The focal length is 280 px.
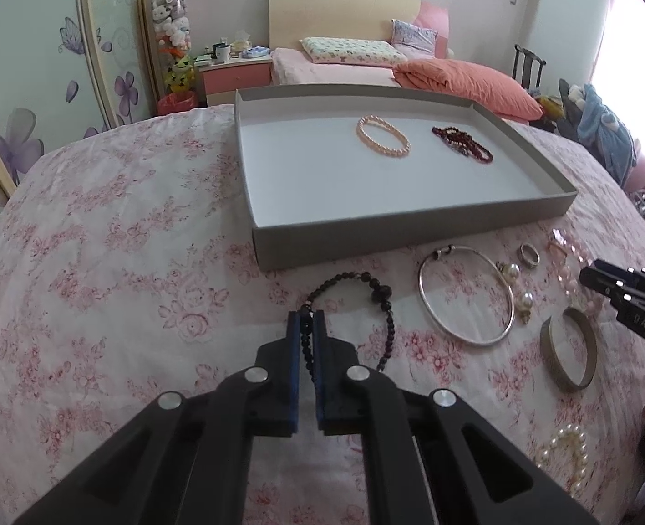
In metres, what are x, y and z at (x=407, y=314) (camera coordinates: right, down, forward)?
(0.046, 0.028, 0.143)

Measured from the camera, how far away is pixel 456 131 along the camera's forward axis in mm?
267

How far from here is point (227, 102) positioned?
1.51 m

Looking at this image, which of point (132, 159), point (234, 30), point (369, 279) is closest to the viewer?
point (369, 279)

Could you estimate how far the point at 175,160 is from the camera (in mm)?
210

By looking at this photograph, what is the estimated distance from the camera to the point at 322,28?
144.9 cm

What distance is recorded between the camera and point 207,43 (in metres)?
1.37

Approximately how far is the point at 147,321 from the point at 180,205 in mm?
89

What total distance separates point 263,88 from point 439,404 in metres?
0.29

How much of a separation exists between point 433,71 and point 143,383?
138.5 centimetres

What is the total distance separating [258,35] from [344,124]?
191.2 cm

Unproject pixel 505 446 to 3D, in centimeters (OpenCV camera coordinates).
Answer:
(4.7, 4.7, 4.8)

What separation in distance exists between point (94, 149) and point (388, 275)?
340mm

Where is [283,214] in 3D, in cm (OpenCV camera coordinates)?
(-2.5, -3.1, 17.6)

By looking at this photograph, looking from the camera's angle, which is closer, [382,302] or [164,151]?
[382,302]

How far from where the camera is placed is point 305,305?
140 millimetres

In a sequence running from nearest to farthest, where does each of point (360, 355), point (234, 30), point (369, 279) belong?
1. point (360, 355)
2. point (369, 279)
3. point (234, 30)

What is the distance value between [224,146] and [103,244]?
135 mm

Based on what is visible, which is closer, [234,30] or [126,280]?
[126,280]

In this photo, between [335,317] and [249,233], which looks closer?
[335,317]

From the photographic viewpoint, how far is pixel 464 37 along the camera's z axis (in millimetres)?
1663

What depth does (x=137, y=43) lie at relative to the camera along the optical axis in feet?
3.46

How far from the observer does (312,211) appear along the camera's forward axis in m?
0.18
